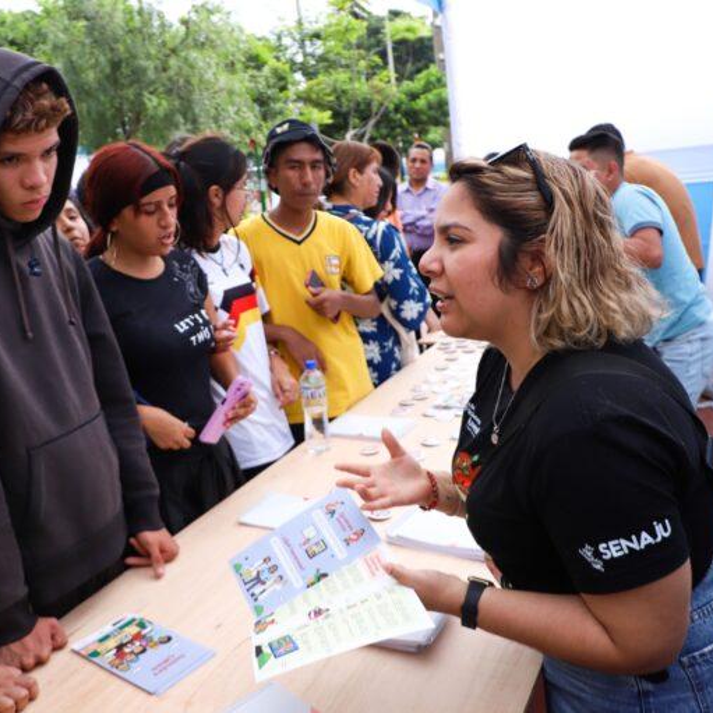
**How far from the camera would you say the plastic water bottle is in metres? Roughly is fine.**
2.2

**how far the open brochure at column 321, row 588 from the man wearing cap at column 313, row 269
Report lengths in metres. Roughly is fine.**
1.3

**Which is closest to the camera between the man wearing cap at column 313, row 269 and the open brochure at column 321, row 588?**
open brochure

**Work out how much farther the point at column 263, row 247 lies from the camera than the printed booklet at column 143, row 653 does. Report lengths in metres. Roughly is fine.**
1.0

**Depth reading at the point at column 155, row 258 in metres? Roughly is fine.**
1.9

